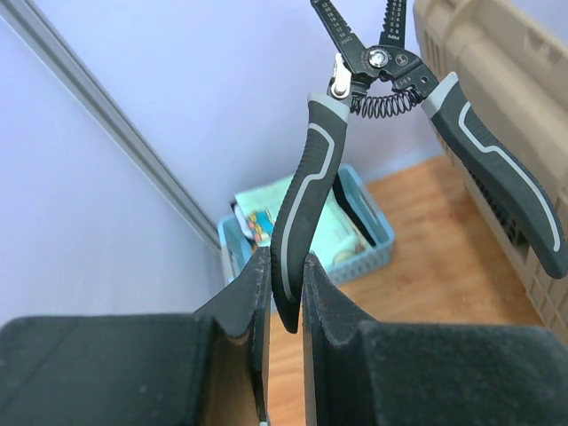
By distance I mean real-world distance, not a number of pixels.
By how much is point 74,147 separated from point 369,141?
1.703 ft

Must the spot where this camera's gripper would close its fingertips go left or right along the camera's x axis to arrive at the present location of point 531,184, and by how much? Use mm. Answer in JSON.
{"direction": "right", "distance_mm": 109}

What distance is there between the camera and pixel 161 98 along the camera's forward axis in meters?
0.542

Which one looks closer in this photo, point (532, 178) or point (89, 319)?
point (89, 319)

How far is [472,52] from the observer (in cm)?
31.3

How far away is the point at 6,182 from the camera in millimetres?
321

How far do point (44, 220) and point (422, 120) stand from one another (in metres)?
0.659

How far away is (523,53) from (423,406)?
0.332 metres

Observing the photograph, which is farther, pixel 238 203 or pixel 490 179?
pixel 238 203

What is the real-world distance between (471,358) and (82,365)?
3.6 cm

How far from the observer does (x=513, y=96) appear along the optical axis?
26.8cm

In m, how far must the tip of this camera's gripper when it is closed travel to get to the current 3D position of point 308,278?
0.039

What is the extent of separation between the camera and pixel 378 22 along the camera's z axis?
0.536m

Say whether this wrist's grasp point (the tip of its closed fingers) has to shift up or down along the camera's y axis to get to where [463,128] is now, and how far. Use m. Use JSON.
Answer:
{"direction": "up", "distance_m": 0.059}

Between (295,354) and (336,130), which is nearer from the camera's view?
(336,130)

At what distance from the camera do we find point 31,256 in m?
0.316

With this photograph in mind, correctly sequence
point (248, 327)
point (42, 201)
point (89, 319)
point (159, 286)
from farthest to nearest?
point (159, 286), point (42, 201), point (248, 327), point (89, 319)

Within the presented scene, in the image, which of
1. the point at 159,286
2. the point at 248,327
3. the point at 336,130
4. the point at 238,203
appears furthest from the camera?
the point at 238,203

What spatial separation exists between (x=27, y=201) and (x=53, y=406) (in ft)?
1.272

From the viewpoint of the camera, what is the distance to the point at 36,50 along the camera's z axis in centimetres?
43.7

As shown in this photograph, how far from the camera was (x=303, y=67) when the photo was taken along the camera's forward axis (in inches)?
22.00

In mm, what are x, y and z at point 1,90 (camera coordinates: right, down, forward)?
(-303, -132, 360)

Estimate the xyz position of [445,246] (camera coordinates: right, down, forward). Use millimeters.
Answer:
(283, 55, 625)

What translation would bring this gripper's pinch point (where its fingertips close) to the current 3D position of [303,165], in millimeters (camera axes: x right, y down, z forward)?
(7, -40, 1)

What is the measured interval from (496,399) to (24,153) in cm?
44.7

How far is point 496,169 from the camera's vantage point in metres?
0.155

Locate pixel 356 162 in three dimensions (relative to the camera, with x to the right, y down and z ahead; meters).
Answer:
(0.143, -0.114, 0.743)
